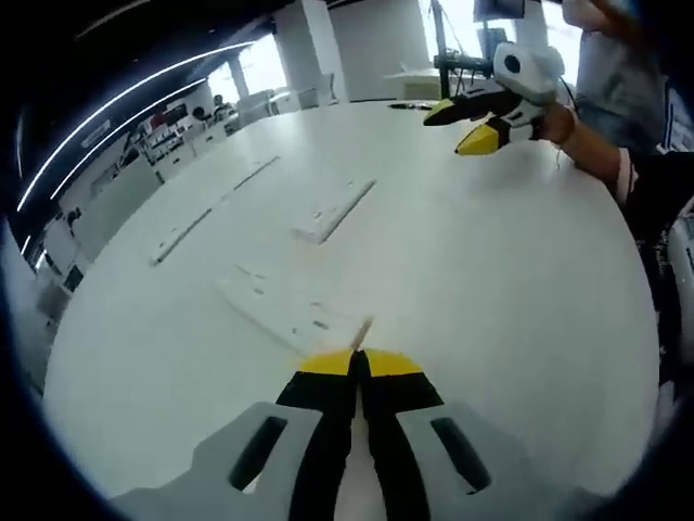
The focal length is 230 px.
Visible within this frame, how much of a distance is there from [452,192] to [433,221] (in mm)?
57

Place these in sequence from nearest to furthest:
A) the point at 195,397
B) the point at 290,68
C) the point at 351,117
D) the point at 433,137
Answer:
the point at 195,397 < the point at 433,137 < the point at 351,117 < the point at 290,68

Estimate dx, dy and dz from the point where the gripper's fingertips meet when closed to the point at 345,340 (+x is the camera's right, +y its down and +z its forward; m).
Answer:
(-0.004, 0.006, 0.020)

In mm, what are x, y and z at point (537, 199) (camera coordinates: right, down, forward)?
(213, -65, 202)

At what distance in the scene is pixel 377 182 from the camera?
0.268 m

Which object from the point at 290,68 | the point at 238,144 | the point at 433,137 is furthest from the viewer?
the point at 290,68

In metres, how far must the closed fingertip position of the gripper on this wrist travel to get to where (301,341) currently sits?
0.044

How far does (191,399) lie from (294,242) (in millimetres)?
178

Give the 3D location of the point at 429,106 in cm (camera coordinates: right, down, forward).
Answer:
(19.7, -39.1, 49.7)

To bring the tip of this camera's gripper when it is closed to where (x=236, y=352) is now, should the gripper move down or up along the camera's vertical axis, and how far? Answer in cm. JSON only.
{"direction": "down", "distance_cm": 2.5}

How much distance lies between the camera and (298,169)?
1.125ft

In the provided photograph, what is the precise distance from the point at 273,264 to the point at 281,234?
4.1 centimetres

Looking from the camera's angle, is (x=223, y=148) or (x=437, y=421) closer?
(x=437, y=421)

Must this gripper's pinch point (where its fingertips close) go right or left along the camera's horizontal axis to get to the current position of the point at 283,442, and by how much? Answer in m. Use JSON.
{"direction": "left", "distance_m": 0.018}

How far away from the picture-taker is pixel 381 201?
241 millimetres

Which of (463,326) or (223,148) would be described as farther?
(223,148)

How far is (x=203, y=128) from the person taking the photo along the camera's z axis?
2.492 meters

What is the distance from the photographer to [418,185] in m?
0.251

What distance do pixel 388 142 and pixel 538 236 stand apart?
0.924ft

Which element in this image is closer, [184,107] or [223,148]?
[223,148]

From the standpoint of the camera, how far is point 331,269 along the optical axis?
7.42 inches

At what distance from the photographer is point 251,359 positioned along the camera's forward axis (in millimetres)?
142

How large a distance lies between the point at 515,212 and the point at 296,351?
239 mm

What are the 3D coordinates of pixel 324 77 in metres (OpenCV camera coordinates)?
(-0.438, -2.473, 2.501)

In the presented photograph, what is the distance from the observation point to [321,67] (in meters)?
2.761

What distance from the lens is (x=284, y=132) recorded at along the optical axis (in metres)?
0.563

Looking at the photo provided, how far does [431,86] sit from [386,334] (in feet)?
6.690
